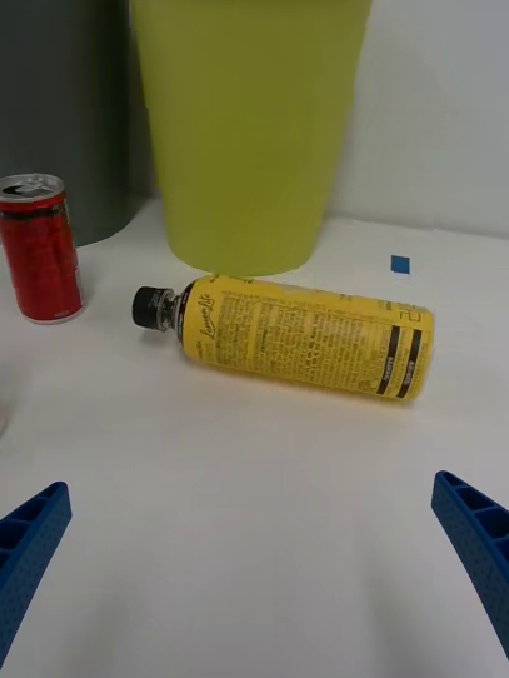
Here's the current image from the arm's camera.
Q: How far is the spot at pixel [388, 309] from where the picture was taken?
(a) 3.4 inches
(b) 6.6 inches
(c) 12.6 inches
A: (c) 12.6 inches
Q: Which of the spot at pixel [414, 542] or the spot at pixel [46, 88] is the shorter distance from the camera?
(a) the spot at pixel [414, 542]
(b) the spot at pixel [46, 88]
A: (a) the spot at pixel [414, 542]
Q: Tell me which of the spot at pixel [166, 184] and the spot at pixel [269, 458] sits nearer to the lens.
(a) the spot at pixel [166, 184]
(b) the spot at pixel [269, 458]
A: (b) the spot at pixel [269, 458]
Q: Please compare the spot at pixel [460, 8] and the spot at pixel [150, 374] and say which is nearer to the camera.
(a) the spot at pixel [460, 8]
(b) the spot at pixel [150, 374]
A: (b) the spot at pixel [150, 374]
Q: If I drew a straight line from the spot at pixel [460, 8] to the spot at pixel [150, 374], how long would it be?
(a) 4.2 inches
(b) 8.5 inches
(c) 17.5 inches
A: (c) 17.5 inches
